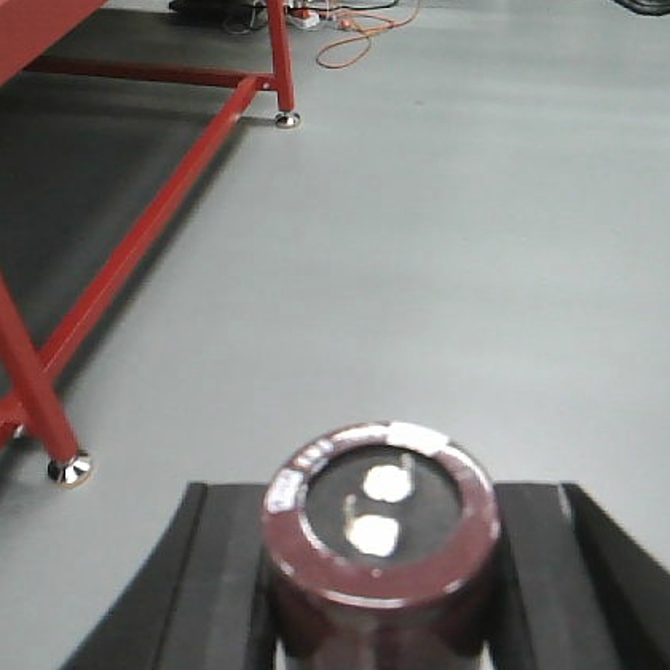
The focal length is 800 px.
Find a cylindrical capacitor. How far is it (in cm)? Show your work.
Pixel: (378, 519)
Opposite edges: (273, 579), (488, 579)
Size in the image = 488 - 273 = 215 px
Physical size: about 2.8 cm
Distance = focal length * physical size / size in the image = 800 * 2.8 / 215 = 10.4 cm
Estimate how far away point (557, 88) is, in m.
2.59
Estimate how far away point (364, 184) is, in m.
2.18
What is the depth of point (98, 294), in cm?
161.6
